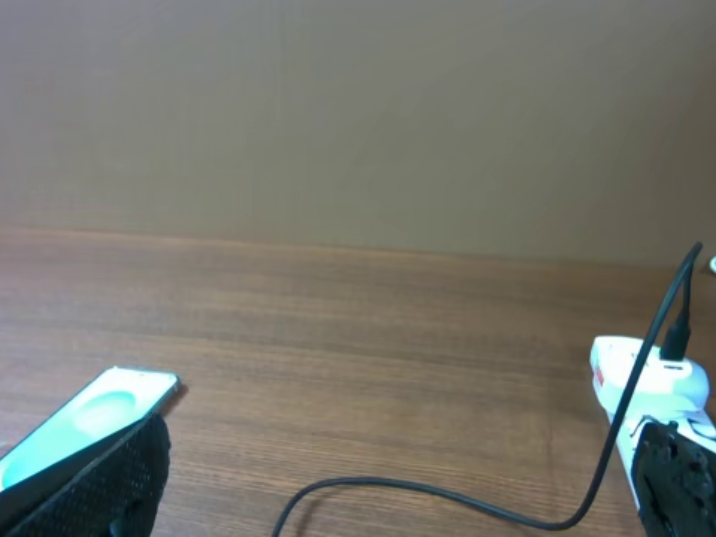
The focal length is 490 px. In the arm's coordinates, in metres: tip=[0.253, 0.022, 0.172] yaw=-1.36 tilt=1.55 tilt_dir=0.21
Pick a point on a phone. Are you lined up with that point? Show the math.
Phone: pixel (127, 394)
Spot straight below the gripper: below the picture
Offset right in the picture ≈ -0.208 m
Offset up in the picture ≈ 0.218 m
Picture right, in the arm's axes = (cos(yaw), sin(yaw)) = (cos(-1.36), sin(-1.36)) = (0.209, -0.978)
Picture up, in the arm's axes = (-sin(yaw), cos(yaw)) = (0.978, 0.209)
Move = offset right * picture right + offset up * picture up = -0.208 * (0.209, -0.978) + 0.218 * (0.978, 0.209) = (0.170, 0.249) m
New position = tip + move = (0.253, 0.022) + (0.170, 0.249) = (0.423, 0.271) m
Distance to move = sqrt(0.170^2 + 0.249^2) = 0.301 m
Lined up (within 0.02 m)? 0.301 >= 0.02, so no
